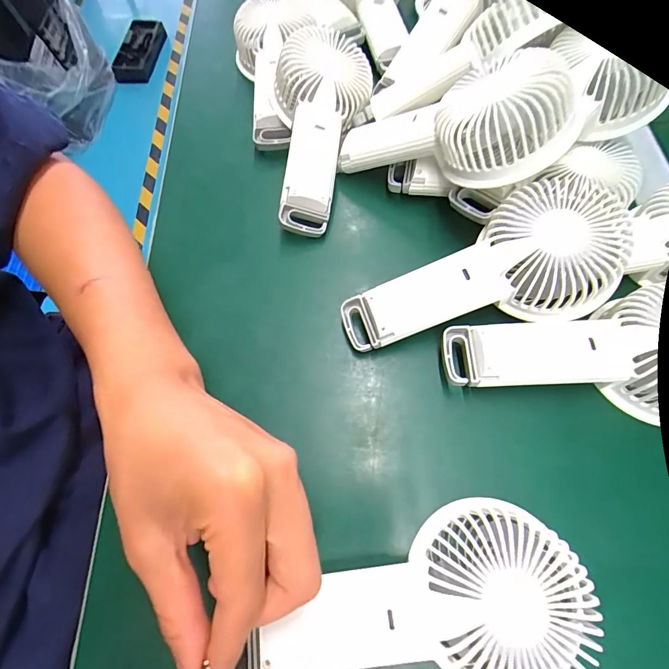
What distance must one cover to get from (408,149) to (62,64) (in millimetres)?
1473

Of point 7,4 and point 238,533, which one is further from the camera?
point 7,4

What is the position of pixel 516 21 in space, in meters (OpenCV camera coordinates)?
(0.138, -0.237, 0.292)

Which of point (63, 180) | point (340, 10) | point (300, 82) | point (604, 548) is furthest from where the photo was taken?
point (340, 10)

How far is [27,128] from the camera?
0.798 ft

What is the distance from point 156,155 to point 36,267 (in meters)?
1.29

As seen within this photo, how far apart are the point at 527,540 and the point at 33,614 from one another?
31.8 cm

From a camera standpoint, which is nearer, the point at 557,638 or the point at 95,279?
the point at 557,638

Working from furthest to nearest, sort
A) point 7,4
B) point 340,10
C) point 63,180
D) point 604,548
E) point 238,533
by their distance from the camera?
point 7,4
point 340,10
point 63,180
point 604,548
point 238,533

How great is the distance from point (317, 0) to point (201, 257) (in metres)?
0.31

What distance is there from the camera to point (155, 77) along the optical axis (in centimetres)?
147.8

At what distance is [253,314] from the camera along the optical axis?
292 millimetres

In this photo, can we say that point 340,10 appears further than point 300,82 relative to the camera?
Yes

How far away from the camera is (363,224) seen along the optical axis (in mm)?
320

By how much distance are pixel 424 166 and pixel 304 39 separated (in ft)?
0.55

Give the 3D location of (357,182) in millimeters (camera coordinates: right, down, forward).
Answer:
(20, -132, 334)

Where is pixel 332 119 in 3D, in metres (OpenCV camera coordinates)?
(-0.002, -0.174, 0.311)

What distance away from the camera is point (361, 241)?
31.5cm

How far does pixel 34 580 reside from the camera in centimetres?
26.4

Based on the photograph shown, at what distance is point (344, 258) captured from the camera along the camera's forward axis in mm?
309

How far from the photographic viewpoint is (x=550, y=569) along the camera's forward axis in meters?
0.18

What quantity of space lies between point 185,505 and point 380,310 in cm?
16.4

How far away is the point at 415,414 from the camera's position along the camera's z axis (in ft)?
0.83
